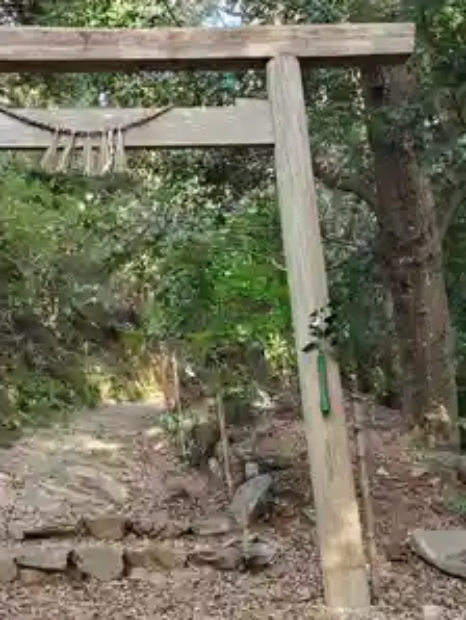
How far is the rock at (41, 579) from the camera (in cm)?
454.7
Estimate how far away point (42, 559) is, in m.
4.594
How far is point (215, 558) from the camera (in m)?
4.762
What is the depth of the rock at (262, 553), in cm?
471.9
